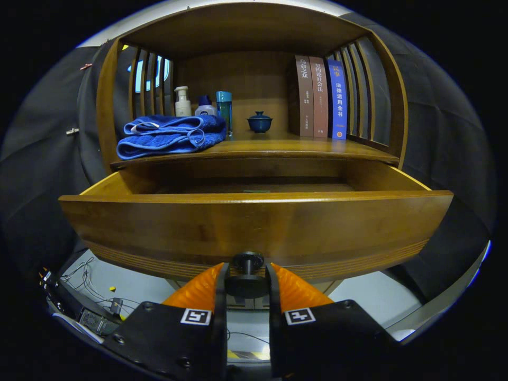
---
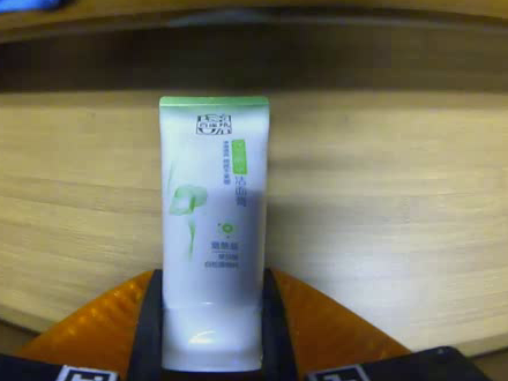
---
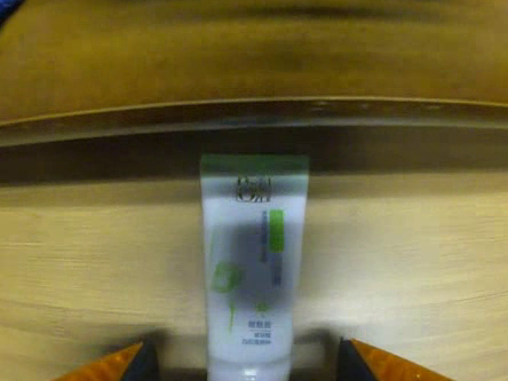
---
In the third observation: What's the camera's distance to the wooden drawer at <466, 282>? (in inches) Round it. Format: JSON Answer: {"answer_in": 7}
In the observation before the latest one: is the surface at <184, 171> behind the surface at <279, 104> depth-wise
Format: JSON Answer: {"answer": false}
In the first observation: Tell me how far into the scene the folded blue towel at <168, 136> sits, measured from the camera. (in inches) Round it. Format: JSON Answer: {"answer_in": 9}
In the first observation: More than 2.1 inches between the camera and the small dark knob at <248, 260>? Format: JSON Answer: {"answer": true}
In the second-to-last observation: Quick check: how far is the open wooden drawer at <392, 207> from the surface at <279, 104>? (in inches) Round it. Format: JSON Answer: {"answer_in": 4}
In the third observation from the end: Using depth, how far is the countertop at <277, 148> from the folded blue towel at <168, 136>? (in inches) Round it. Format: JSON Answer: {"answer_in": 7}
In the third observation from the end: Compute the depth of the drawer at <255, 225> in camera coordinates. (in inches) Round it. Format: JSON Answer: {"answer_in": 5}
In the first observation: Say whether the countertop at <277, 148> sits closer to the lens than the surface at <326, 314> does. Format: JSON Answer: {"answer": false}
